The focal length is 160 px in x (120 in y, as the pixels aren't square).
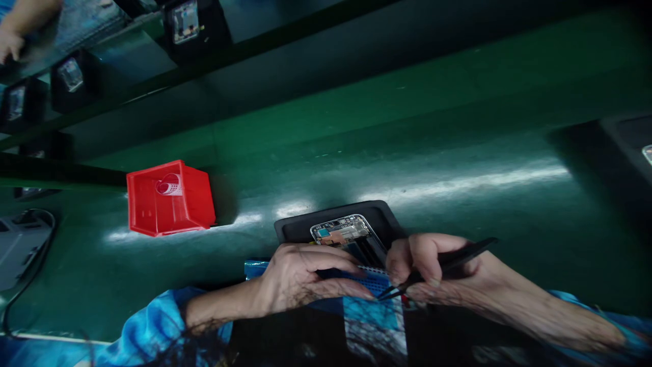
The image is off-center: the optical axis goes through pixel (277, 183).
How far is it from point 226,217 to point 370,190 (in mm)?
241

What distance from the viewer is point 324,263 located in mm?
162

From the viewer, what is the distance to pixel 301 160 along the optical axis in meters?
0.267

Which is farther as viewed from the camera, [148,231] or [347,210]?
[148,231]

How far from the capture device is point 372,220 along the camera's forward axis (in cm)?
21.2

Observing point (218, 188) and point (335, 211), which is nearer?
point (335, 211)

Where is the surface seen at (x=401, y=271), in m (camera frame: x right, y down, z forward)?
(0.102, 0.096, 0.132)

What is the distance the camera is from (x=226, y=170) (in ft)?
0.991

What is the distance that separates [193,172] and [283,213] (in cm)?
17.1

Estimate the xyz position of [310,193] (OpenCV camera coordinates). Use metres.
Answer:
(0.052, 0.018, 0.254)

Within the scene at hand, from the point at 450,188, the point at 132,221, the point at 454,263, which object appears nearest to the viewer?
the point at 454,263

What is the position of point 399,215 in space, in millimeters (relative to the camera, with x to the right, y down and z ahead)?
(167, 55, 220)

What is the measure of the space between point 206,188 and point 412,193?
32.0 cm

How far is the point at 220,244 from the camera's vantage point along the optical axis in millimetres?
273

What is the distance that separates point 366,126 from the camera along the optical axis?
252 millimetres

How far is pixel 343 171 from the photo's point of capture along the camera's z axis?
0.812 ft

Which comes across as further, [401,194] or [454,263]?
[401,194]

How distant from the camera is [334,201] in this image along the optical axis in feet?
0.800

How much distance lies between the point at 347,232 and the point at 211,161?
11.37 inches

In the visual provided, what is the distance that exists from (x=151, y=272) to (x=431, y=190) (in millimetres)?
491

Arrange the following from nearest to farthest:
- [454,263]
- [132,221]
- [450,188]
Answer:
[454,263]
[450,188]
[132,221]

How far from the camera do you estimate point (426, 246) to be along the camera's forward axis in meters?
0.133

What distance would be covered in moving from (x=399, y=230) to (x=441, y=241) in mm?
66
